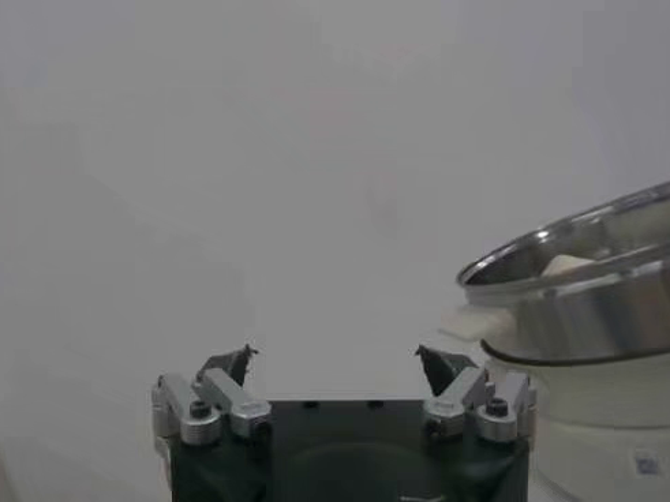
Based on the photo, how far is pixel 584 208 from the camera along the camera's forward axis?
792 millimetres

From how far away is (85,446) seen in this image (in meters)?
0.59

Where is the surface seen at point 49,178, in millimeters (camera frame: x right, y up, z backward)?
(-387, 99, -586)

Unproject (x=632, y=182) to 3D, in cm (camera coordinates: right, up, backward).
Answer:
(53.0, 12.3, -82.4)

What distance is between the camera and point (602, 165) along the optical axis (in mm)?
810

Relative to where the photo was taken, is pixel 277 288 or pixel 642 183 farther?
pixel 642 183

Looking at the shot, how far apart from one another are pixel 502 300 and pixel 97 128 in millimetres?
558

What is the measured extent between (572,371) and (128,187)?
56.3 cm

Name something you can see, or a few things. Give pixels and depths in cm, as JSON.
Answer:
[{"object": "steamer", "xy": [617, 295], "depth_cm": 30.2}]

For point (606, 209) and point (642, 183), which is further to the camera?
point (642, 183)

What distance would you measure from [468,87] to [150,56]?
497mm

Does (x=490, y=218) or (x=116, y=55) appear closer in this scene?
(x=116, y=55)

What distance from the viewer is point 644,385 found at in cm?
30.6

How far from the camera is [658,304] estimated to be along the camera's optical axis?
29.3cm

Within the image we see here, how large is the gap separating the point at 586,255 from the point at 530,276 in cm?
6.3

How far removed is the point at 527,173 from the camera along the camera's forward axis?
30.25 inches

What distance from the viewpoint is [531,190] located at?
767 millimetres

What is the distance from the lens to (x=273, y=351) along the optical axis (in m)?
0.65
